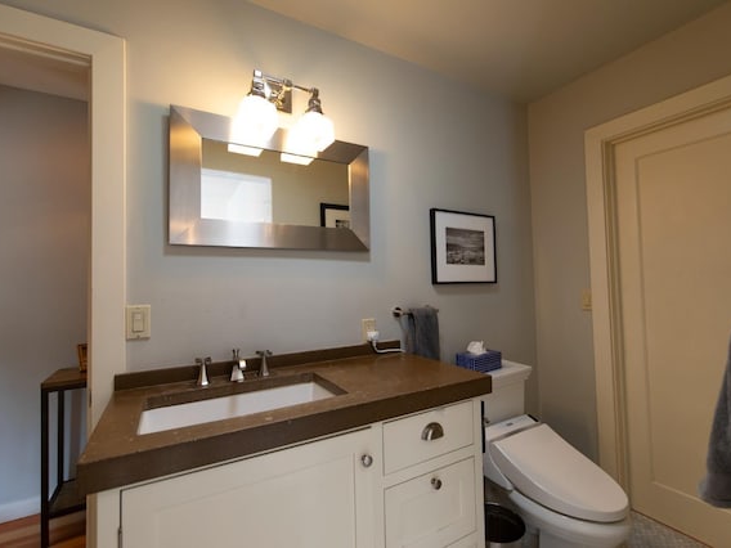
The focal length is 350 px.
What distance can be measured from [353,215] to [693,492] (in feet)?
6.59

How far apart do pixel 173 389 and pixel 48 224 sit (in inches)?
56.5

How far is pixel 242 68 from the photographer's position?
1.36m

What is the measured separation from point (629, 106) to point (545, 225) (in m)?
0.71

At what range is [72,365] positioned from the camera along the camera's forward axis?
1.90 meters

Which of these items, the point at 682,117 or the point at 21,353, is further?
the point at 21,353

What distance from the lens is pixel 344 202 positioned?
1531mm

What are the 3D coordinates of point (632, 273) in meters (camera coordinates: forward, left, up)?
(1.74, -1.38, 0.00)

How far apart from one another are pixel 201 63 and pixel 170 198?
0.52 meters

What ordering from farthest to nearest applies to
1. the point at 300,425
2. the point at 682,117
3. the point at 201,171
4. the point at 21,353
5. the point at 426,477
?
the point at 21,353, the point at 682,117, the point at 201,171, the point at 426,477, the point at 300,425

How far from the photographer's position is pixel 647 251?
1680 millimetres

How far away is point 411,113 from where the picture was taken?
173cm

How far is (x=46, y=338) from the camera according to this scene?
187cm

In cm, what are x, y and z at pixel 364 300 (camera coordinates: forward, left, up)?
(156, 0, -12)

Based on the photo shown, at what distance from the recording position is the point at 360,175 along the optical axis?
1.55 meters

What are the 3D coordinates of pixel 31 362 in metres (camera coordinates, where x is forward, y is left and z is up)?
(1.83, 1.71, -0.45)

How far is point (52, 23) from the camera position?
1.09 m

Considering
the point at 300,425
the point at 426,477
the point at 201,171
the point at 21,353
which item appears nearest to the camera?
the point at 300,425

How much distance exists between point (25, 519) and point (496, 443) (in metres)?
2.32

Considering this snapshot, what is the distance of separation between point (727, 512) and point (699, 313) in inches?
33.8

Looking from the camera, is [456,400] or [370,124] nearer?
[456,400]

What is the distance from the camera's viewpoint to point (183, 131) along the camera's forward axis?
4.03 ft

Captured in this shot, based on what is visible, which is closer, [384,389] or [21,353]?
[384,389]
